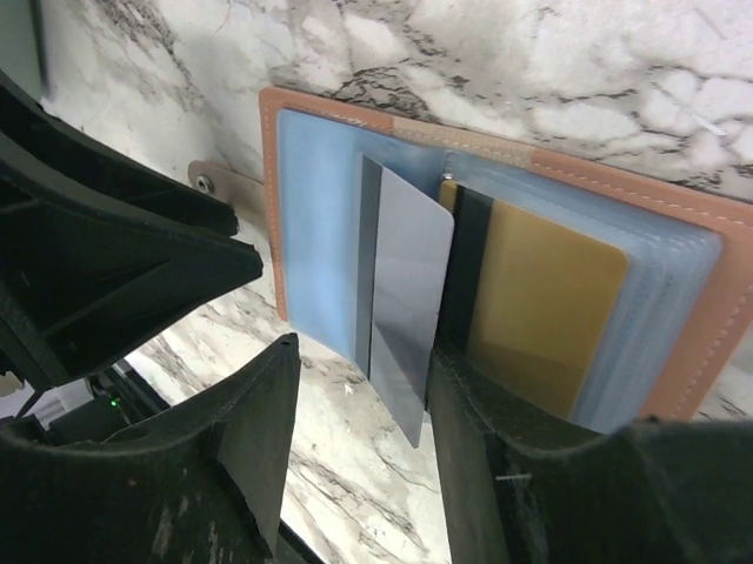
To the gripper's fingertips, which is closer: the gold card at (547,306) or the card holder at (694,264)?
the gold card

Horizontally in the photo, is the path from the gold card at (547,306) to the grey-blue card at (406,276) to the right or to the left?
left

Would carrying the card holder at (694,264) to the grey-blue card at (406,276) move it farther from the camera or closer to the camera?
farther

